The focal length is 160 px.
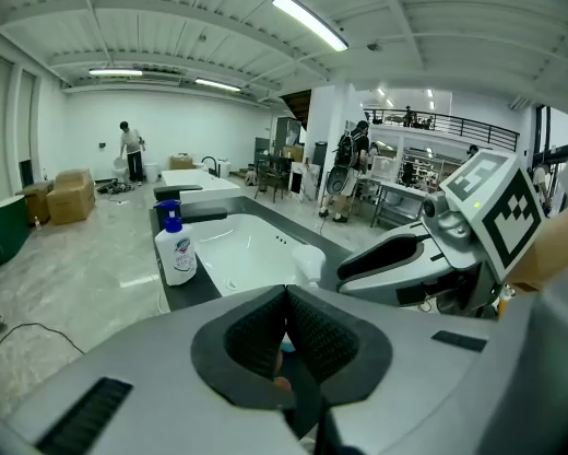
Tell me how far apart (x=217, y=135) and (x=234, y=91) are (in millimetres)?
1491

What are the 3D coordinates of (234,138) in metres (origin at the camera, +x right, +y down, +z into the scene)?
(-1.592, -2.799, 4.651)

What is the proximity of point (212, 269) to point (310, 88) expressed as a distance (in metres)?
4.435

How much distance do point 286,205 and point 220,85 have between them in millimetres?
3532

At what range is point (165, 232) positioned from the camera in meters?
0.267

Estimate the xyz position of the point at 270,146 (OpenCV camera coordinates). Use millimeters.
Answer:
(-442, -2603, 4881)

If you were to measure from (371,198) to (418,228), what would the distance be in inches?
142.28

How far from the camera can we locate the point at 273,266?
0.527 metres

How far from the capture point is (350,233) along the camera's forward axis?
2.588 meters

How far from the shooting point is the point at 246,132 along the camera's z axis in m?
4.745

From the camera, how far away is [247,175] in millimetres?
4260

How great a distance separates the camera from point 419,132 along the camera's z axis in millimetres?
3237

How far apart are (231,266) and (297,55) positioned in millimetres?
3598

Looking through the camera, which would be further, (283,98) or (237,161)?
(237,161)

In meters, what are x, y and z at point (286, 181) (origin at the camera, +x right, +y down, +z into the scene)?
(0.066, -1.114, 3.851)

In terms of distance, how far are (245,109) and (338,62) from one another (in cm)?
328.5

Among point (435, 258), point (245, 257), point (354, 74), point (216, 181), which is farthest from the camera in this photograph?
point (354, 74)

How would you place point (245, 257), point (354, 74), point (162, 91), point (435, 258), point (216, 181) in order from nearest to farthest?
point (435, 258) < point (245, 257) < point (216, 181) < point (354, 74) < point (162, 91)

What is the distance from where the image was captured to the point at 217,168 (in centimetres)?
227.4

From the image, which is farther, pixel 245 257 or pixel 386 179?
pixel 386 179

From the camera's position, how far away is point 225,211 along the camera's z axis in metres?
0.382

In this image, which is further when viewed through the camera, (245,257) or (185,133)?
(185,133)

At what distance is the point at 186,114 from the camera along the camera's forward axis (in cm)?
366.6
